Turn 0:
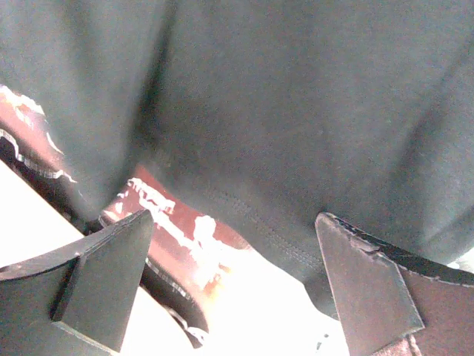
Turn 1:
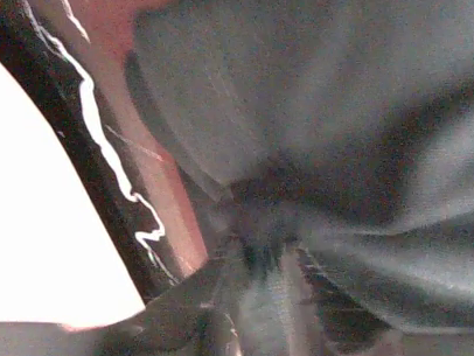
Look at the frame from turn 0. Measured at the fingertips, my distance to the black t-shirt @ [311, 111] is 6.4 centimeters.
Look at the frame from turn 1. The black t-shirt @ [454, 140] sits 6.8 centimeters from the gripper's fingertips.
